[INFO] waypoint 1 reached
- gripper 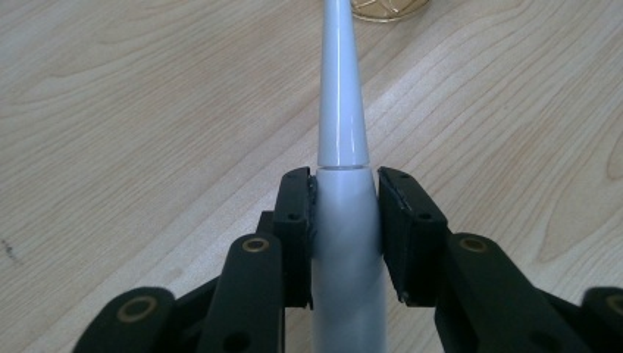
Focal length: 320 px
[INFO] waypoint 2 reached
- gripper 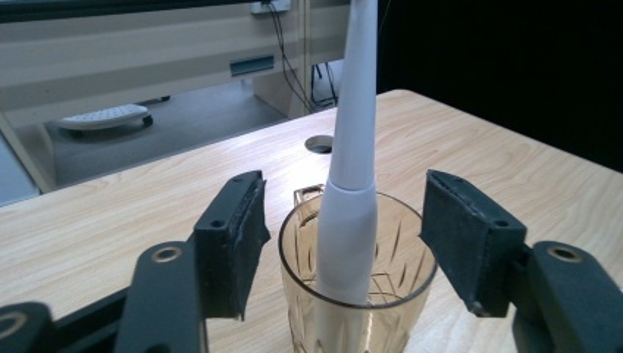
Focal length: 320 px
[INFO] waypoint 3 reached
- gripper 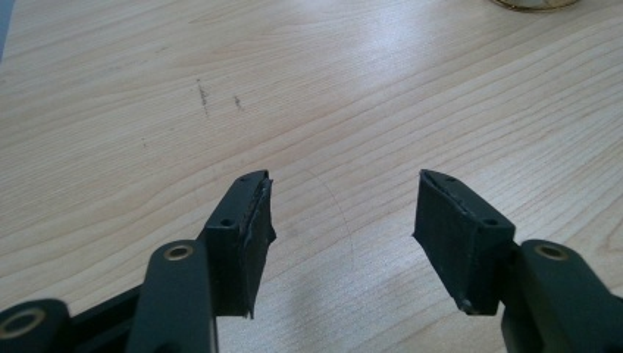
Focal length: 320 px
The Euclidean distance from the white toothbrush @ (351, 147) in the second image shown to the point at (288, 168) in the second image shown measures 27.3 centimetres.
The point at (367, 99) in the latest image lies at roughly 19.7 centimetres from the camera.
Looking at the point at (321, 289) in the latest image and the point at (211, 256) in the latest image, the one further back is the point at (321, 289) in the latest image.
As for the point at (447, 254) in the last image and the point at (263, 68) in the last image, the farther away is the point at (263, 68) in the last image.
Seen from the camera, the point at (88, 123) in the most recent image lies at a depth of 21.7 centimetres.
